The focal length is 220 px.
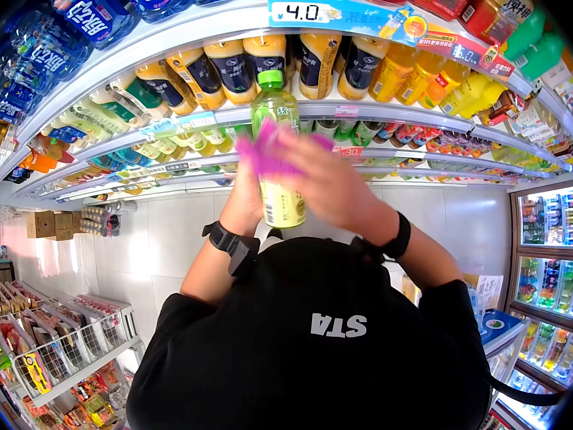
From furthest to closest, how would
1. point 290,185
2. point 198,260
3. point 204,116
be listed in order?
point 204,116 > point 198,260 > point 290,185

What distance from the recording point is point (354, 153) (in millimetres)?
675

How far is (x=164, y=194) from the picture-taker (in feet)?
4.345

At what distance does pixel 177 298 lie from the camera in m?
0.323

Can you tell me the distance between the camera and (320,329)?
7.38 inches

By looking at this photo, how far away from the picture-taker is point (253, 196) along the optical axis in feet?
1.005

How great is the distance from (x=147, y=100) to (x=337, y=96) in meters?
0.387

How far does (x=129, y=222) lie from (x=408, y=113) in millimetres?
1819

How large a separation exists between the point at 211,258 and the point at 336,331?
0.231 meters

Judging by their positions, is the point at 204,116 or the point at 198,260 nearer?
the point at 198,260

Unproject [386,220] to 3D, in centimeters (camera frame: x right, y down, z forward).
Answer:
(12.9, 0.7, 26.4)

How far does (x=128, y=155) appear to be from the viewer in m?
0.598

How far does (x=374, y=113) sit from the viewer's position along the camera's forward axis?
0.423 metres

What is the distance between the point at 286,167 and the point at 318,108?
249 millimetres

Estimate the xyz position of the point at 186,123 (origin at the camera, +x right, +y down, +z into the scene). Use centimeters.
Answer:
(-21.8, -20.2, 41.6)

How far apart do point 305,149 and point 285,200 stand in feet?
0.240

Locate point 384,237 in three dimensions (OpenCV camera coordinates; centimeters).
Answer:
(13.4, 3.0, 27.8)

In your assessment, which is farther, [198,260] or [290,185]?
[198,260]

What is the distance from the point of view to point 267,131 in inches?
9.58

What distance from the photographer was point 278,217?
0.967 ft

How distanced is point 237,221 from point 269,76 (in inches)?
8.33

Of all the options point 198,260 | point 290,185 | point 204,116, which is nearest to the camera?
point 290,185
